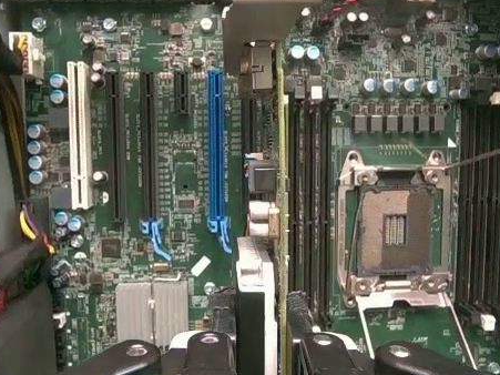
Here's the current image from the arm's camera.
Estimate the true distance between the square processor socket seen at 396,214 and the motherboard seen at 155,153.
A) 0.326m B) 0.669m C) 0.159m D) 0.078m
C) 0.159m
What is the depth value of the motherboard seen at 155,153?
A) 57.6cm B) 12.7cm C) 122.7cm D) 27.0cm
D) 27.0cm
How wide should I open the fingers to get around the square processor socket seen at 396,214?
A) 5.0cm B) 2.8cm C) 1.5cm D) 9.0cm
A) 5.0cm
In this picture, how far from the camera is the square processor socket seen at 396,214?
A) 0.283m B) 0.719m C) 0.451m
A) 0.283m
